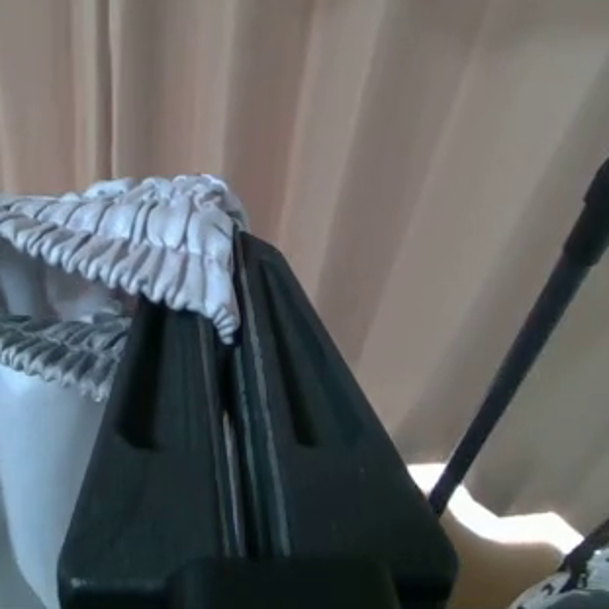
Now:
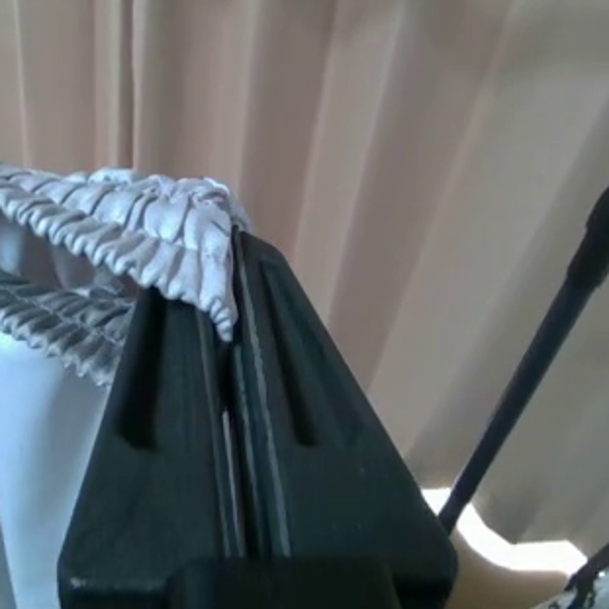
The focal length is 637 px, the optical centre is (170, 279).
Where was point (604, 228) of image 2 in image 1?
[602, 201]
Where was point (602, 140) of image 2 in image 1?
[592, 110]
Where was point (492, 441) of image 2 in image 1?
[484, 422]
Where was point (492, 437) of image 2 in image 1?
[484, 418]
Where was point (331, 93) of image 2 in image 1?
[315, 65]
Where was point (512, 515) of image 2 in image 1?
[500, 490]
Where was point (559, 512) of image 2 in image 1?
[547, 484]
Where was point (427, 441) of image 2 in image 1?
[416, 419]
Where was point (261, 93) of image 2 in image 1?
[242, 66]
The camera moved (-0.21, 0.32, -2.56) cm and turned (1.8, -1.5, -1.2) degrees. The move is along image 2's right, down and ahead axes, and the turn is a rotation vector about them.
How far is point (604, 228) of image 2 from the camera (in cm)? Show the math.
Match in image 1: (602, 201)
Lens distortion: too large to triangulate
Depth ≈ 45.1 cm
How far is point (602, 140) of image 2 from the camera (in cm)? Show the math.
Match in image 1: (592, 110)
Lens distortion: too large to triangulate
Depth ≈ 69.9 cm
